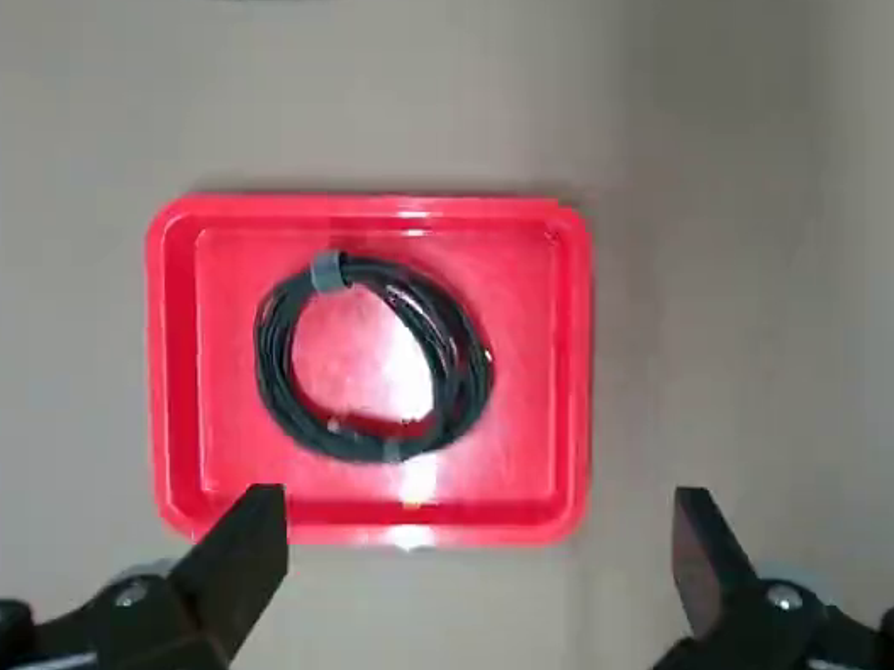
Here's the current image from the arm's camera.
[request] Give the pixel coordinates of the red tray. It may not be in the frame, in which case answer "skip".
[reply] (185, 375)
